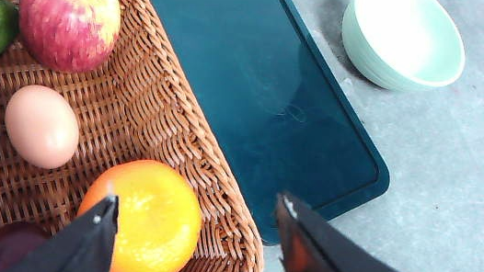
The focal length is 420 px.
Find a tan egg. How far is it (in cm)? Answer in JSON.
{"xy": [40, 120], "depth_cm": 27.2}
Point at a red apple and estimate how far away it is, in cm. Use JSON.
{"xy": [70, 5], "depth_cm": 28.1}
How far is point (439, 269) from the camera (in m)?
0.385
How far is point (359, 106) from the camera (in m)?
0.444
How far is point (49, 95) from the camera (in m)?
0.286
